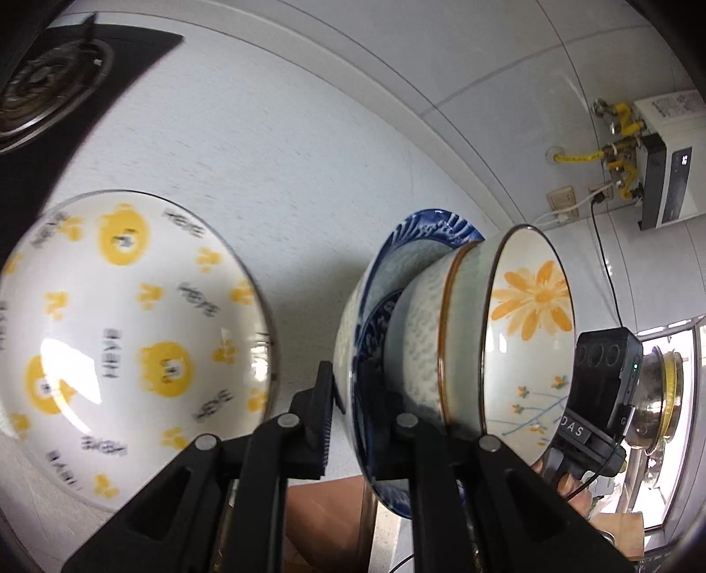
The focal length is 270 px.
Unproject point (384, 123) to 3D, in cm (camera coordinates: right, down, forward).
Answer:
(6.6, -32.4, 42.8)

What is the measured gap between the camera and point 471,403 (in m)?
0.08

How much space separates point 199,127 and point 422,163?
0.42 meters

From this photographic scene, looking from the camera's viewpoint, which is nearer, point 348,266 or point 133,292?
point 133,292

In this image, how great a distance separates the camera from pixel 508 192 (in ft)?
1.97

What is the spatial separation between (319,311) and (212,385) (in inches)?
4.97

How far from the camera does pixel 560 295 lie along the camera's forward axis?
0.13 metres

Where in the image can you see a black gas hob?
(58, 84)

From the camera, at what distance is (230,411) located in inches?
7.51

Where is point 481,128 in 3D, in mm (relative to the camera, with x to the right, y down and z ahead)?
(273, -349, 432)

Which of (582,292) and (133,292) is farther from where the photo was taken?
(582,292)

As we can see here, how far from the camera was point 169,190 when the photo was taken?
18.8cm

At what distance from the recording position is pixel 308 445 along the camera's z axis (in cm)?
7.2

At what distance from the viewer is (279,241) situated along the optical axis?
254 mm

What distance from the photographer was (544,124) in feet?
1.20

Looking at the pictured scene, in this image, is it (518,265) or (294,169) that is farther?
(294,169)

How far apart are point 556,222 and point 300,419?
36.65 inches

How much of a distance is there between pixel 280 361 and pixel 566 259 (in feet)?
2.84

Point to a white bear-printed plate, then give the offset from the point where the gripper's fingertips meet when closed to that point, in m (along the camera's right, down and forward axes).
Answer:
[128, 344], offset (-0.165, 0.001, 0.021)
